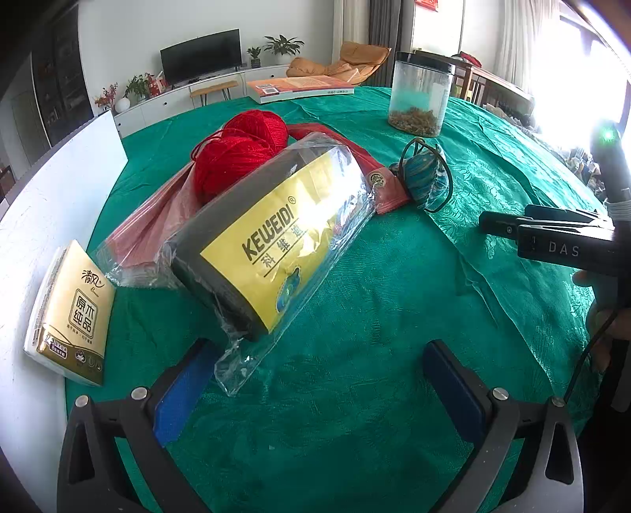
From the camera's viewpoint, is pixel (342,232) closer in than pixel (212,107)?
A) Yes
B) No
A) Yes
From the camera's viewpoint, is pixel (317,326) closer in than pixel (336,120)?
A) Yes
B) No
A) Yes
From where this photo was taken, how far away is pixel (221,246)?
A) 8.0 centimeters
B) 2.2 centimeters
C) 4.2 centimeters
A) 8.0 centimeters
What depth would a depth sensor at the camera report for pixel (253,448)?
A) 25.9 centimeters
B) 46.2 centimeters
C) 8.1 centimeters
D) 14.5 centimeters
C) 8.1 centimeters
